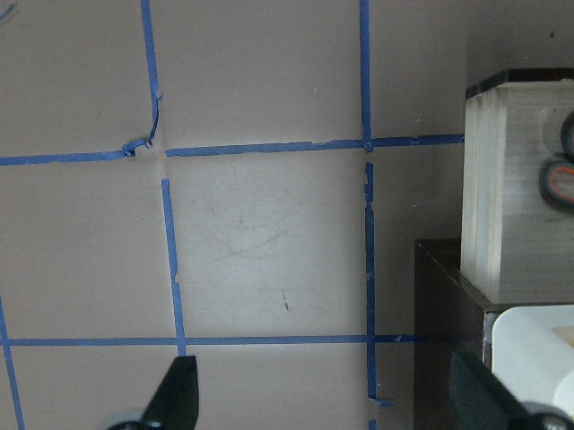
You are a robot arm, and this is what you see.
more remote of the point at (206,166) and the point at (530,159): The point at (206,166)
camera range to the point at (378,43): 45.1 cm
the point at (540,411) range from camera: 22.7 cm
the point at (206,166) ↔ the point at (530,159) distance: 33.1 cm
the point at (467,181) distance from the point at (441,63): 17.0 cm
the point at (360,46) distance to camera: 45.3 cm
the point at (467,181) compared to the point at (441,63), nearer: The point at (467,181)
